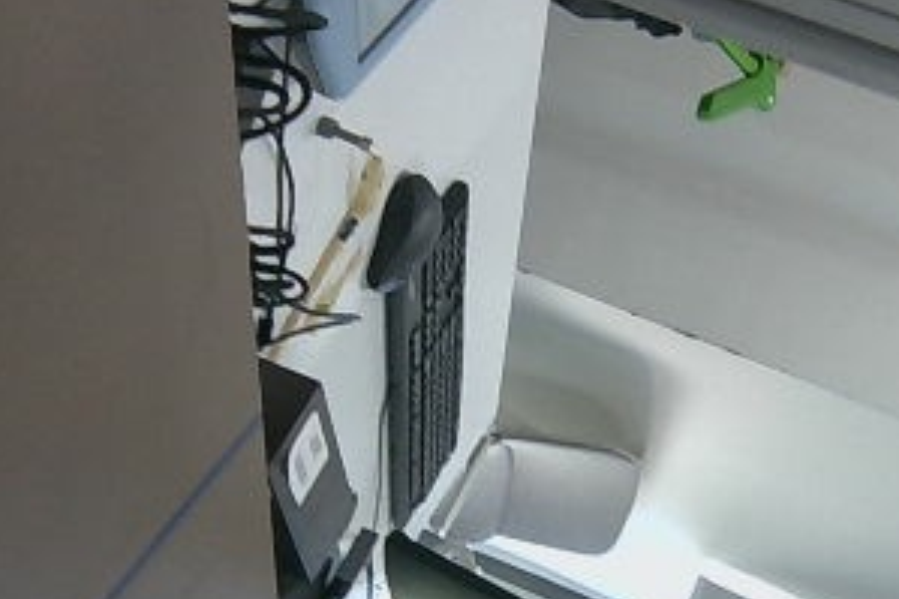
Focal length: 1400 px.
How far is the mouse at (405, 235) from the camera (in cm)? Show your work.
True span ≈ 10.3 cm
Edge pixels: (387, 291), (425, 177)
Span in pixels = √((425 − 387)² + (291 − 177)²) = 120 px
Depth = focal length × true span ÷ span in pixels = 1400 × 10.3 ÷ 120 = 120.2 cm
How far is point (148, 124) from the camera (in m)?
0.592
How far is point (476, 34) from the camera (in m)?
1.223
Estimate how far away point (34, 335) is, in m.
0.575
